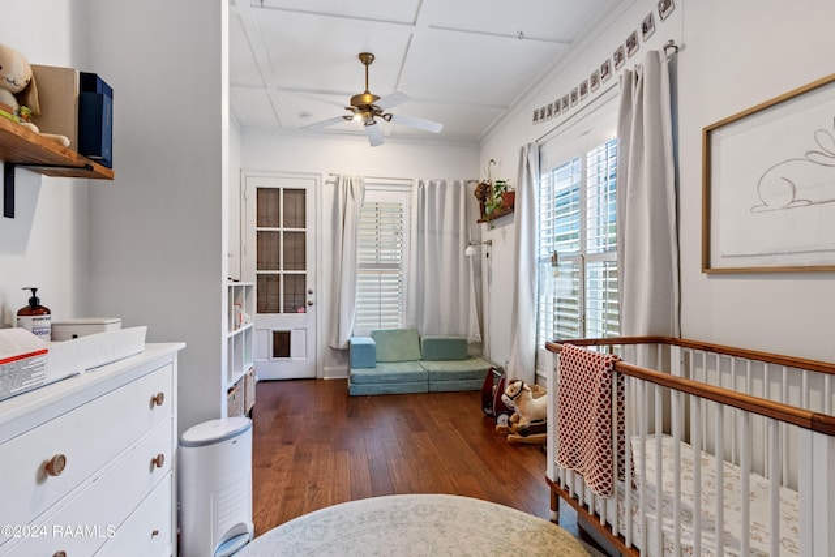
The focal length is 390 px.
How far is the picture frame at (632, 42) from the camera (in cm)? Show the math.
Edge pixels: (631, 32), (632, 55)
True size ≈ 13.6 cm
Size in pixels = √((632 − 631)² + (55 − 32)²) = 23 px
Distance from the camera = focal length × true size ÷ size in pixels = 390 × 13.6 ÷ 23 = 230.6 cm
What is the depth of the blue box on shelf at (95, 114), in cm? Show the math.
Edge pixels: (95, 73), (95, 162)
True size ≈ 30.5 cm
Size in pixels = 162 − 73 = 89 px
Distance from the camera = focal length × true size ÷ size in pixels = 390 × 30.5 ÷ 89 = 133.7 cm
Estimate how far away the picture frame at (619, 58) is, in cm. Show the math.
Edge pixels: (618, 46), (618, 69)
True size ≈ 14.1 cm
Size in pixels = 69 − 46 = 23 px
Distance from the camera = focal length × true size ÷ size in pixels = 390 × 14.1 ÷ 23 = 239.1 cm
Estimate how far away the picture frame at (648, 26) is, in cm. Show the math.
Edge pixels: (651, 12), (644, 41)
True size ≈ 16.7 cm
Size in pixels = √((651 − 644)² + (41 − 12)²) = 30 px
Distance from the camera = focal length × true size ÷ size in pixels = 390 × 16.7 ÷ 30 = 217.1 cm
